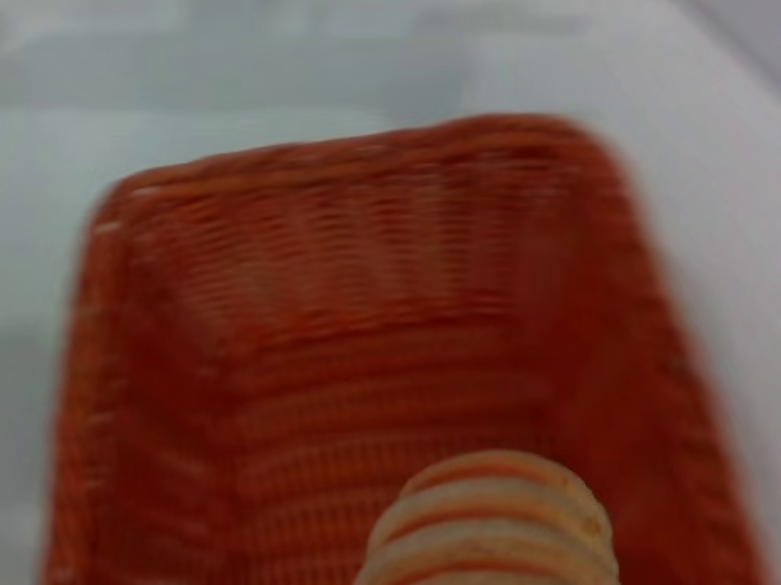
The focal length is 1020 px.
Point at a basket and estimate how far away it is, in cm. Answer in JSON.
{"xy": [377, 332], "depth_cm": 41.2}
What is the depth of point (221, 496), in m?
0.39
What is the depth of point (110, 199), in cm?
38.5
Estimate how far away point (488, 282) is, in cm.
40.0
